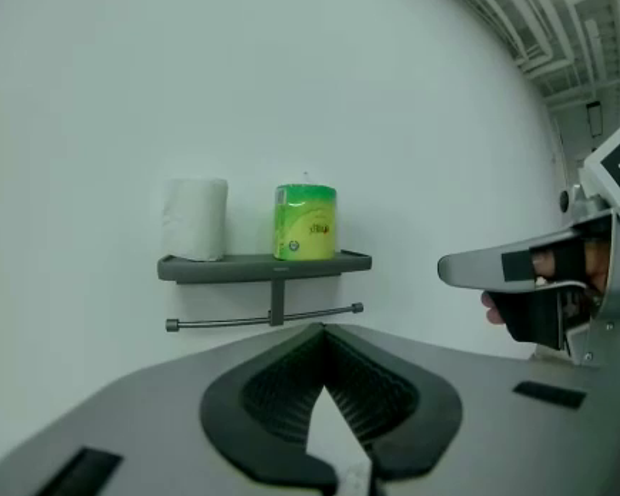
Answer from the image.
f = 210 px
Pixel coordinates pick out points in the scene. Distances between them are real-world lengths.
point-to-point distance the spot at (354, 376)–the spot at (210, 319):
30.5 centimetres
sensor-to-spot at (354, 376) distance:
8.7 centimetres
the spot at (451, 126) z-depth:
50.7 centimetres
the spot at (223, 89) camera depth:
29.8 centimetres
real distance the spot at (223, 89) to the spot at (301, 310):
41.1 centimetres
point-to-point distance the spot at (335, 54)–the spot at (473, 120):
56.3 centimetres
